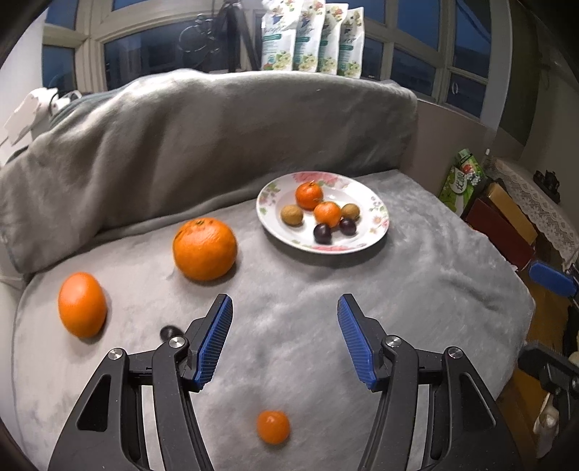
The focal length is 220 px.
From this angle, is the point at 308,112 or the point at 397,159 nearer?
the point at 308,112

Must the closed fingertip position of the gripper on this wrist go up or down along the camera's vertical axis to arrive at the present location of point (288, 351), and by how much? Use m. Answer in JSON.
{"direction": "down", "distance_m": 0.063}

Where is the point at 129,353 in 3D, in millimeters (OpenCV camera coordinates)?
(-155, 112, 160)

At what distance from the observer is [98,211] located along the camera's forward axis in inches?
8.86

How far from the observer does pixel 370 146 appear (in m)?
0.385

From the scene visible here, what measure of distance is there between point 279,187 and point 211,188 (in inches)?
3.96

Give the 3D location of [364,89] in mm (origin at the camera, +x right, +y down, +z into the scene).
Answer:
(135, -257, 297)

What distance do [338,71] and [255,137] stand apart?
0.367 metres

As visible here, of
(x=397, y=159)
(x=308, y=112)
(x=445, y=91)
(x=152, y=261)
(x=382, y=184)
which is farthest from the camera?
(x=445, y=91)

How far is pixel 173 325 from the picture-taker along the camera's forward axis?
190 mm

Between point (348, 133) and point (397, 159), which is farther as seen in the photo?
point (397, 159)

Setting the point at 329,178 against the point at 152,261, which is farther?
the point at 329,178

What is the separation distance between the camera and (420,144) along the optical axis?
456 millimetres

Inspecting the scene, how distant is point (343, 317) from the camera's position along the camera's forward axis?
0.107m

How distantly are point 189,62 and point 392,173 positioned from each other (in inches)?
37.07

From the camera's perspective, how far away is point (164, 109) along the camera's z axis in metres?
0.207

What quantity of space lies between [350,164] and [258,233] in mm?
235

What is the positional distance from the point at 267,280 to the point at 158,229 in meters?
0.187

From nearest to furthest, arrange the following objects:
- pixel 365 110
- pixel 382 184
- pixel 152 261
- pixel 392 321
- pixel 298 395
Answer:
pixel 298 395 → pixel 392 321 → pixel 152 261 → pixel 365 110 → pixel 382 184

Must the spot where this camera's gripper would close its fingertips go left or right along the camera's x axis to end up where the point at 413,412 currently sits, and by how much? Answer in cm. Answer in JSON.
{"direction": "right", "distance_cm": 3.6}

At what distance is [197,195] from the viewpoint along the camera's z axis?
31.0cm

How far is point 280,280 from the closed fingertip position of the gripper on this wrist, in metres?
0.107

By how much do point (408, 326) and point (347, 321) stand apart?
0.141m

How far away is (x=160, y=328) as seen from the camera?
0.186 meters

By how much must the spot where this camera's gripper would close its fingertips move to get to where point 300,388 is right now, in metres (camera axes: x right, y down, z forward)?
(0.012, 0.086, 0.023)

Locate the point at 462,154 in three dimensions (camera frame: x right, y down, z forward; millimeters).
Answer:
(601, -291, 534)

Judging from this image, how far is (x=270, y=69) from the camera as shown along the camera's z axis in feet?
1.246
